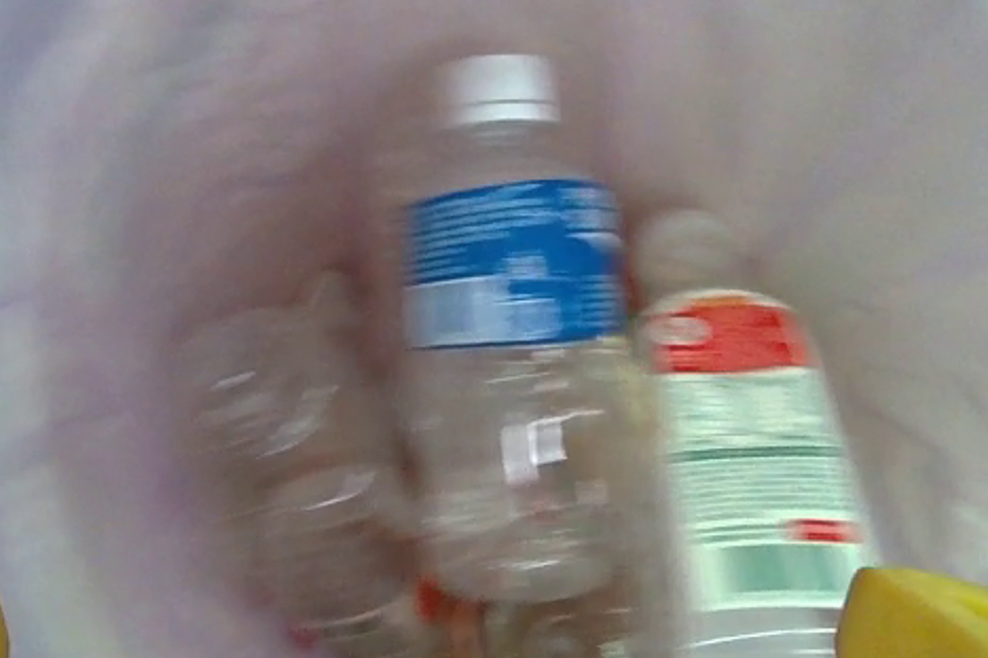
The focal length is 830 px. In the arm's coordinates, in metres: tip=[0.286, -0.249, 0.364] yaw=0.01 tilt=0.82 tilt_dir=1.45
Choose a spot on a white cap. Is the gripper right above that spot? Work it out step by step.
White cap: pixel (502, 92)
Where the gripper would land: (318, 611)
Offset right in the image: about 0.040 m
Offset up in the image: about 0.142 m
Image right, in the arm's axes = (cos(yaw), sin(yaw)) = (cos(0.01), sin(0.01)) = (1.000, 0.010)
Image up, in the arm's axes = (-sin(yaw), cos(yaw)) = (-0.010, 1.000)
Move = offset right * image right + offset up * image up = 0.040 * (1.000, 0.010) + 0.142 * (-0.010, 1.000) = (0.039, 0.142) m
New position = tip + move = (0.286, -0.249) + (0.039, 0.142) = (0.325, -0.107) m
Length of the move = sqrt(0.039^2 + 0.142^2) = 0.147 m
Lined up (within 0.02 m)? 0.147 >= 0.02, so no
